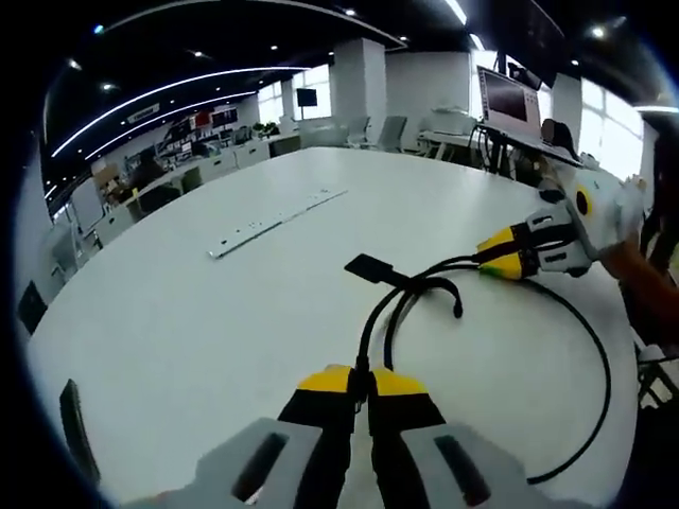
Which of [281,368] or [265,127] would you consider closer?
[281,368]

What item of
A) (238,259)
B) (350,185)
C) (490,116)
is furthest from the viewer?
(490,116)

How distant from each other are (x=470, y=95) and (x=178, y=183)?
4807 millimetres

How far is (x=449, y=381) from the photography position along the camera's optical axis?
5.51 inches

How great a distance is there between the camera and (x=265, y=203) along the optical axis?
1.408 feet

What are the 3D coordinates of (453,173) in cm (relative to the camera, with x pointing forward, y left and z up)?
(56.5, -27.7, 25.0)

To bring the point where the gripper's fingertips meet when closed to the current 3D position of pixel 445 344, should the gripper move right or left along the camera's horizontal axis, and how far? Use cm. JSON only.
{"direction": "right", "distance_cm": 7.5}

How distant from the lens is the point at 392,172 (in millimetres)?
560

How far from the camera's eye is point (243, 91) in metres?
4.654

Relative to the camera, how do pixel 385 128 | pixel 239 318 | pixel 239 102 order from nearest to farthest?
pixel 239 318 → pixel 385 128 → pixel 239 102

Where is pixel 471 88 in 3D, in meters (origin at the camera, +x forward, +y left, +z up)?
(2.619, -1.976, 2.968)

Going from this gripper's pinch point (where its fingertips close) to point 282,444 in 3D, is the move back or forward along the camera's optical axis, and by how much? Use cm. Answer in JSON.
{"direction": "back", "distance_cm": 7.9}

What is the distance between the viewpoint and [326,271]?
0.814 ft

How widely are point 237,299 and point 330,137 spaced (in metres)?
2.444

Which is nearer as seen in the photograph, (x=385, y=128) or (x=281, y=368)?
(x=281, y=368)

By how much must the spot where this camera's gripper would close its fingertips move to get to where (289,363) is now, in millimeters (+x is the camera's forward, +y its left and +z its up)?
(35, 51, -31)

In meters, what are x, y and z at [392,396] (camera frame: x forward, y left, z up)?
(0.075, -0.014, -0.053)

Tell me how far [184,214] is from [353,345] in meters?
0.565

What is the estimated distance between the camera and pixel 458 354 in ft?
0.515

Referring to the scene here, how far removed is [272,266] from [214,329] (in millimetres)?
105

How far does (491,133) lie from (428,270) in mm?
633

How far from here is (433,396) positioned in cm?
13.2

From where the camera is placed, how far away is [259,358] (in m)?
0.161

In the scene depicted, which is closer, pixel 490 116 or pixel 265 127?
pixel 490 116

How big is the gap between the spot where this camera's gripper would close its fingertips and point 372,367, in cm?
4.5

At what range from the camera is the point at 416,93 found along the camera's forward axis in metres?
3.362

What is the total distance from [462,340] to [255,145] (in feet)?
7.955
